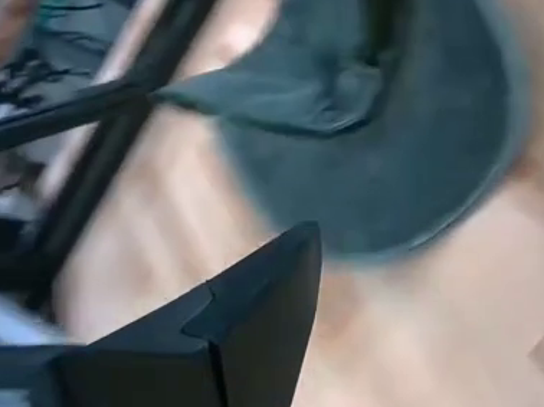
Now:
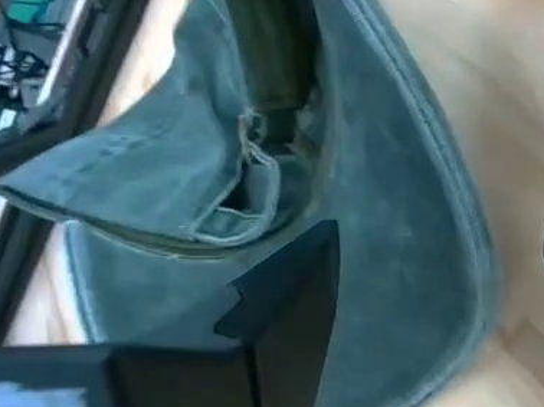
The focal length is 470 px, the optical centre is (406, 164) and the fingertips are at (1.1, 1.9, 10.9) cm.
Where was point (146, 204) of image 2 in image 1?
[270, 109]
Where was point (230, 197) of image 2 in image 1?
[329, 107]
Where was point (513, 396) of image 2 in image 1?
[522, 206]
